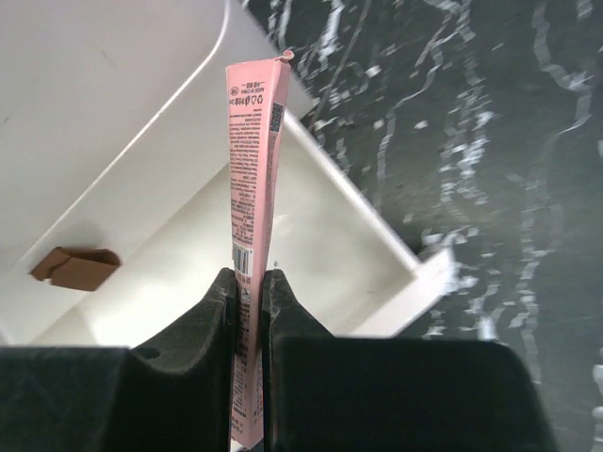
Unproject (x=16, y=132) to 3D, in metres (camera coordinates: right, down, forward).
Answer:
(-0.084, -0.028, 0.115)

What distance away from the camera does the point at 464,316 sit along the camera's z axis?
262 millimetres

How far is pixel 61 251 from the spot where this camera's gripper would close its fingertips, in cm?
9.2

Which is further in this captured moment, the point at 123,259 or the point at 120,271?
the point at 120,271

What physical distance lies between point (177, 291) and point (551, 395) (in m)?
0.257

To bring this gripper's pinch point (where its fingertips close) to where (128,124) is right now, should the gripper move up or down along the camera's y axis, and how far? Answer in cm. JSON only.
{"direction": "up", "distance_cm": 5.6}

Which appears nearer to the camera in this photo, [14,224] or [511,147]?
[14,224]

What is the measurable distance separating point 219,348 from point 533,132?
249 millimetres

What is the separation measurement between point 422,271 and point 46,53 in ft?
0.565

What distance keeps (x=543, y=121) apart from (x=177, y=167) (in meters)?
0.215

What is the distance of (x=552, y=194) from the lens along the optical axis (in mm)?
251

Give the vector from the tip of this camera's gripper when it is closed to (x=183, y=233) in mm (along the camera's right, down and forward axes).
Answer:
(-73, -14, 161)

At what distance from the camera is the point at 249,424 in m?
0.119

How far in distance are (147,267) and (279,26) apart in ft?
0.676

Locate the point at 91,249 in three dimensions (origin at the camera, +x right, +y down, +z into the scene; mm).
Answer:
(-103, 11, 193)

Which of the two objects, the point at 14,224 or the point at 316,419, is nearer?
the point at 316,419

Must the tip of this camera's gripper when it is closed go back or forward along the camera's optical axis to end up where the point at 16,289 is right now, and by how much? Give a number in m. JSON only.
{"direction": "forward", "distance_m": 0.028}

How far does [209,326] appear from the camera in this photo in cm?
8.9

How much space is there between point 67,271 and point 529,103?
27.2cm

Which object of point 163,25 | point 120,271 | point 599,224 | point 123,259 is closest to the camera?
point 163,25

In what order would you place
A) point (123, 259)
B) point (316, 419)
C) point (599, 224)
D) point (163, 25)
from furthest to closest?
1. point (599, 224)
2. point (123, 259)
3. point (163, 25)
4. point (316, 419)

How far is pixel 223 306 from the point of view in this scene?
103 mm

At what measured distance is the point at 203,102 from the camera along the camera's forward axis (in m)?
0.165

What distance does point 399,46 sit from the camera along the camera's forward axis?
0.895 ft

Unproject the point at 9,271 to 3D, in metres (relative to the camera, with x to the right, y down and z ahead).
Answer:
(-0.122, 0.019, 0.162)

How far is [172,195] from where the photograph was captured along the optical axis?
20.6 cm

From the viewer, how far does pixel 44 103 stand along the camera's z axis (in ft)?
0.377
